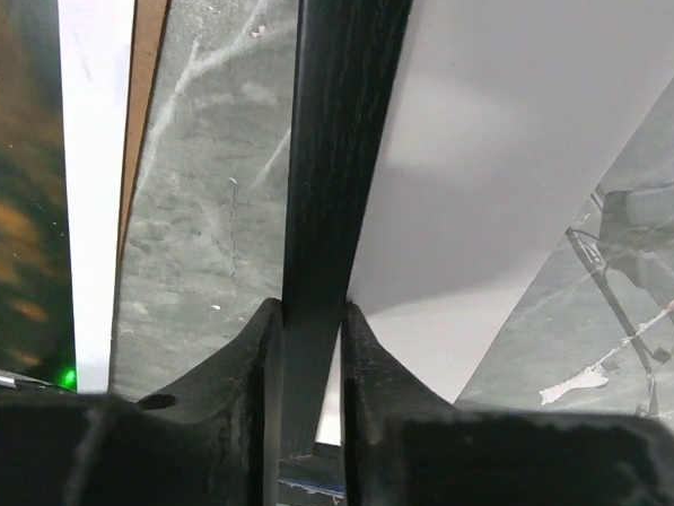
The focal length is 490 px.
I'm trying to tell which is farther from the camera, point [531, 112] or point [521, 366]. point [521, 366]
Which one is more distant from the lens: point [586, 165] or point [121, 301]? point [121, 301]
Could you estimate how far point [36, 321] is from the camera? 8.5 inches
